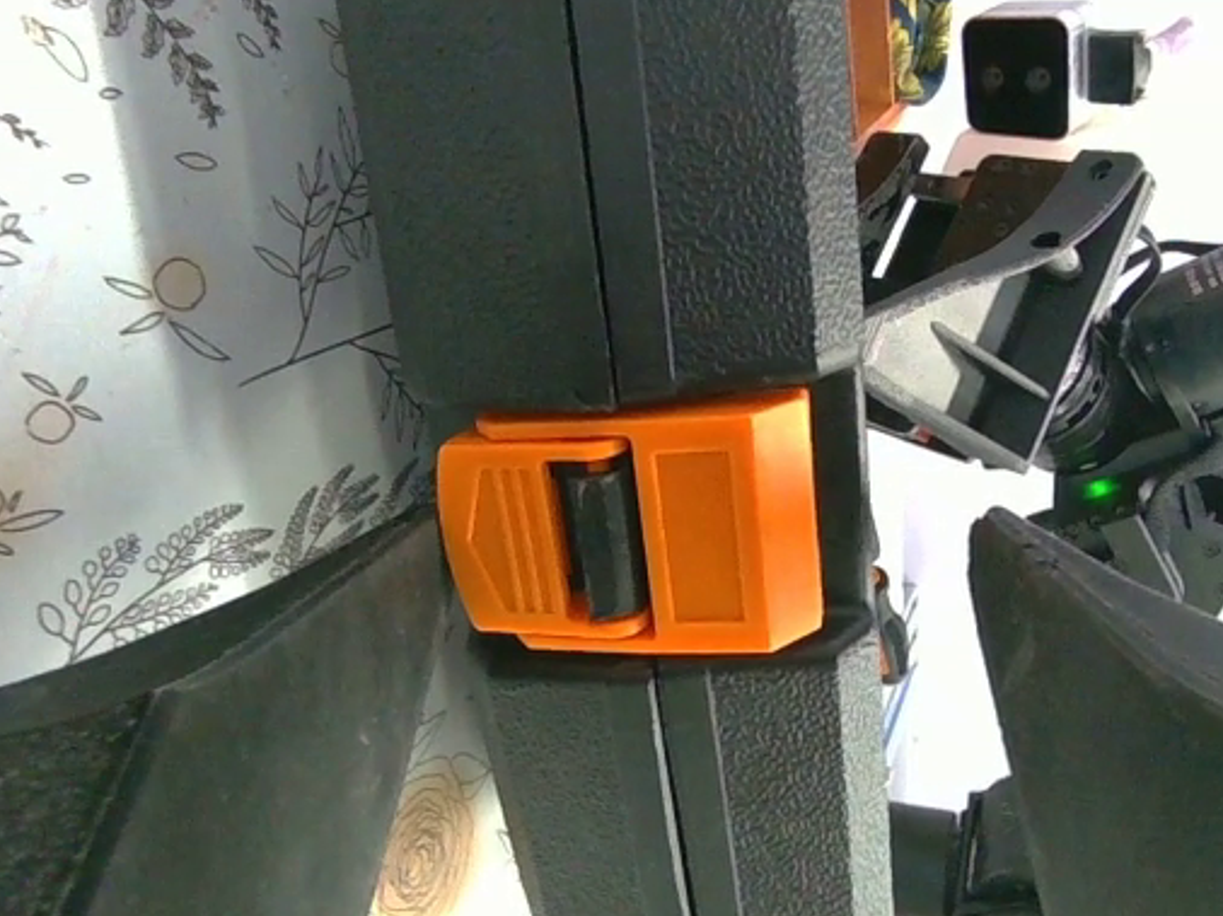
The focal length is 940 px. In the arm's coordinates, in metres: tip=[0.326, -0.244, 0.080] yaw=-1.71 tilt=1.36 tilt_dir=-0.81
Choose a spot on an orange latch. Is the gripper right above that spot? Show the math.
Orange latch: at (716, 484)
Going straight down, the gripper lands at: (709, 523)
Error right in the picture ≈ -0.023 m
Error up in the picture ≈ 0.008 m
Picture right, in the arm's axes = (cos(yaw), sin(yaw)) = (cos(-1.71), sin(-1.71)) = (-0.139, -0.990)
Picture up, in the arm's axes = (-sin(yaw), cos(yaw)) = (0.990, -0.139)
Move = error right × picture right + error up × picture up = -0.023 × (-0.139, -0.990) + 0.008 × (0.990, -0.139) = (0.011, 0.022) m
Goal = tip + move = (0.326, -0.244) + (0.011, 0.022) = (0.337, -0.222) m
Distance to move = √(0.011² + 0.022²) = 0.025 m
Lined up (within 0.02 m)? 0.025 ≥ 0.02, so no
